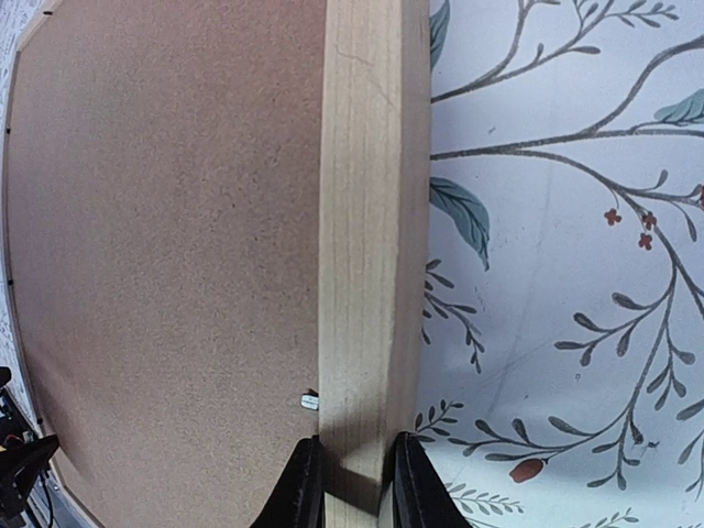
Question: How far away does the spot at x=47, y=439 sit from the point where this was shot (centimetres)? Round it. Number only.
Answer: 22

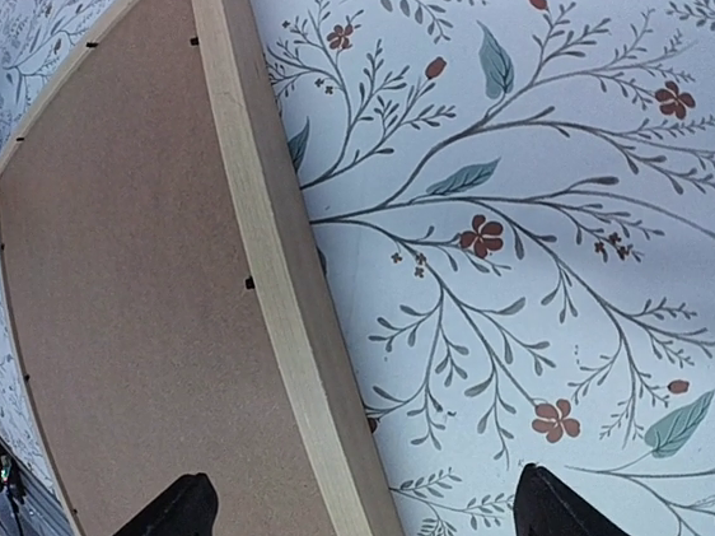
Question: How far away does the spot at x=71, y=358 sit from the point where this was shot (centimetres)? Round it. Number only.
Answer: 26

